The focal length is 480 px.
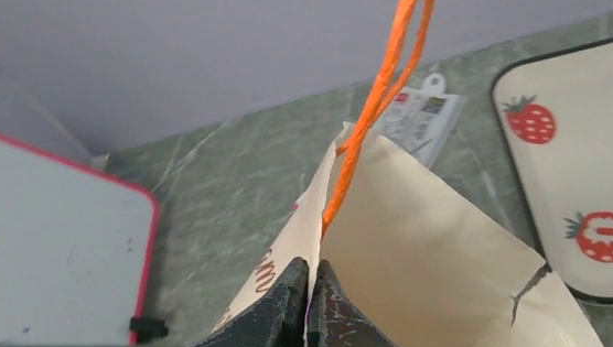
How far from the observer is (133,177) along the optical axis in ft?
2.03

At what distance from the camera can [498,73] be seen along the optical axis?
501mm

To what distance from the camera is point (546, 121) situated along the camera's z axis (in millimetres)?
447

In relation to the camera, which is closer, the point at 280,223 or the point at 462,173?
the point at 462,173

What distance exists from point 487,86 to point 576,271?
0.23m

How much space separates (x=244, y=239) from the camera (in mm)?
495

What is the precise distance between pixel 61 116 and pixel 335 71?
35.4 cm

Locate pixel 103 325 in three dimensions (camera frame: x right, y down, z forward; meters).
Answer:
(-0.184, 0.138, 0.430)

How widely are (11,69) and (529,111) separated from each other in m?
0.57

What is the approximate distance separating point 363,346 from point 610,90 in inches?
18.54

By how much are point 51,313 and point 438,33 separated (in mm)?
471

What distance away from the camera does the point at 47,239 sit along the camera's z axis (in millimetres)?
440

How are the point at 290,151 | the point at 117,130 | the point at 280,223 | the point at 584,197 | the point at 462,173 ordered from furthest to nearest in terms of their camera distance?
the point at 117,130, the point at 290,151, the point at 280,223, the point at 462,173, the point at 584,197

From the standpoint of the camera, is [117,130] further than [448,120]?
Yes

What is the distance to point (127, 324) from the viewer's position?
1.463 feet

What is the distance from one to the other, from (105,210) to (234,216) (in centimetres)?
13.0

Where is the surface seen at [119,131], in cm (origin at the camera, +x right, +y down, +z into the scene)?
(-24.6, -5.4, 64.9)

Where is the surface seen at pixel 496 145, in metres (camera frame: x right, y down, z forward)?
(0.184, -0.026, 0.454)

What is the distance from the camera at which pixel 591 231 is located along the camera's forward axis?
0.37 m

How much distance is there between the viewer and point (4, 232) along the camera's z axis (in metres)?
0.42

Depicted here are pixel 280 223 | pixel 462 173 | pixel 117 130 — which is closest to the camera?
pixel 462 173

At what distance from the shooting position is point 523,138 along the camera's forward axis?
44.6 centimetres

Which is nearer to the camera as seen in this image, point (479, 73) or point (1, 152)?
point (1, 152)
